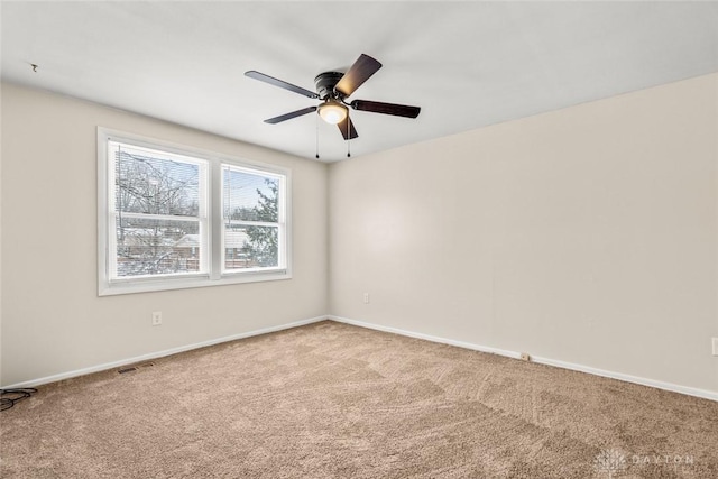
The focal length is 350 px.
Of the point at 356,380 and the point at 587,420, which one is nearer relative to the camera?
the point at 587,420

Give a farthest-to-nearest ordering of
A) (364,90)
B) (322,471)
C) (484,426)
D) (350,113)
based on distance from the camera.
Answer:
(350,113)
(364,90)
(484,426)
(322,471)

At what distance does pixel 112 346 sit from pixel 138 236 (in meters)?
1.04

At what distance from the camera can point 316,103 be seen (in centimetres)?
310

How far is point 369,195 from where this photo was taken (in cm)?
473

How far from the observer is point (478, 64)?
241 cm

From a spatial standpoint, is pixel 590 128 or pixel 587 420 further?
pixel 590 128

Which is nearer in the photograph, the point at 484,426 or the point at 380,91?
the point at 484,426

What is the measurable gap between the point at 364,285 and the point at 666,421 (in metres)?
3.25

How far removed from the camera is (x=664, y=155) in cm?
269

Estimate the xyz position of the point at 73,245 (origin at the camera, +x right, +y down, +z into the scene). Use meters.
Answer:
(-2.44, 0.05, 2.96)

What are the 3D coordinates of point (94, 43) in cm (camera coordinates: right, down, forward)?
(-164, -122, 215)

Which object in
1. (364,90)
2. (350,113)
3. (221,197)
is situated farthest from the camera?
(221,197)

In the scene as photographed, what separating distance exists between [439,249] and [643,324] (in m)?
1.93

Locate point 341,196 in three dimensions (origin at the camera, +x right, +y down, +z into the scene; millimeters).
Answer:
(-256, -627, 5086)

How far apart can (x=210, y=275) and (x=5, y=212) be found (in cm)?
174

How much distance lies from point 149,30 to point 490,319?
3684 mm

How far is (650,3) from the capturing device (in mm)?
1814

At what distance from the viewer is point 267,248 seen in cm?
462

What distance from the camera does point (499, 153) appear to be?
3.56 metres

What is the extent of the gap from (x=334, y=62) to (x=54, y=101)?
7.90 feet

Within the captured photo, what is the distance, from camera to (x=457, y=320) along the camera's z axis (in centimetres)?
388

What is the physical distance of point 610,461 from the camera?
5.93 feet
